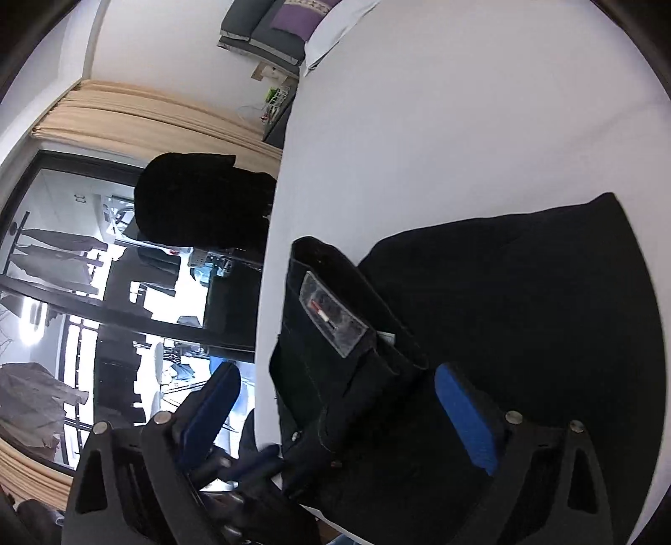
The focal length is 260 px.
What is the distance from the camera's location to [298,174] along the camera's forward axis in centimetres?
58.9

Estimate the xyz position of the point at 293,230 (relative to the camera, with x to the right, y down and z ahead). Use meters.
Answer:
(-0.086, -0.123, 0.524)

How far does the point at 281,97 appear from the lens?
1.626 metres

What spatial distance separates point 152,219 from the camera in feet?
3.723

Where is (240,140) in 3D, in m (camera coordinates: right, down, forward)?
(-0.769, -1.213, 1.764)

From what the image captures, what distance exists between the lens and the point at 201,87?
60.13 inches

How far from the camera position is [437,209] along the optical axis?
0.775ft

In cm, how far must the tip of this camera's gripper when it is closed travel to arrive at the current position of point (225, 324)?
156.2

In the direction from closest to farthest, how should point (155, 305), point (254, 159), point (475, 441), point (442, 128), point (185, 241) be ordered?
point (475, 441) < point (442, 128) < point (185, 241) < point (254, 159) < point (155, 305)

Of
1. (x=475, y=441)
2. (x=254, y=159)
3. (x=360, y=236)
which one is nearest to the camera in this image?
(x=475, y=441)

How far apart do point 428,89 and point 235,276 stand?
5.223 ft

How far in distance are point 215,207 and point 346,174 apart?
1210mm

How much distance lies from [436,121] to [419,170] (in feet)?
0.249

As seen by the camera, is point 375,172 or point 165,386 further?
point 165,386

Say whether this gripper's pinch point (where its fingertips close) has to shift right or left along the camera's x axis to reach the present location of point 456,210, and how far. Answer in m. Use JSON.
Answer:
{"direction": "right", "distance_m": 0.112}

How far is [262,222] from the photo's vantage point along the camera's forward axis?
1.548 metres

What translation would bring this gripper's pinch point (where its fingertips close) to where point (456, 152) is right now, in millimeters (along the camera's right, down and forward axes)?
(125, -181, 95)

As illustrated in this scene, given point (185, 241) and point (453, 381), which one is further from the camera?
point (185, 241)

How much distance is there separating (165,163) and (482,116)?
5.206 ft

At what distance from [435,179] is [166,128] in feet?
6.938

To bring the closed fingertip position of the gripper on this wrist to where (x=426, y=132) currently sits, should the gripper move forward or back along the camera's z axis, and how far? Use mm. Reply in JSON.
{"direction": "forward", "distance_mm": 136}

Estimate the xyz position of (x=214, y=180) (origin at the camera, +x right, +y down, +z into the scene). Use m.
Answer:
(-0.717, -0.647, 1.322)

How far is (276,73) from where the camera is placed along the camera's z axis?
1.498m

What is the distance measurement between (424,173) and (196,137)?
79.25 inches

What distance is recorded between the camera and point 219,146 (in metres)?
1.639

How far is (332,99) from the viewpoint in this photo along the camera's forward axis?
55.5 cm
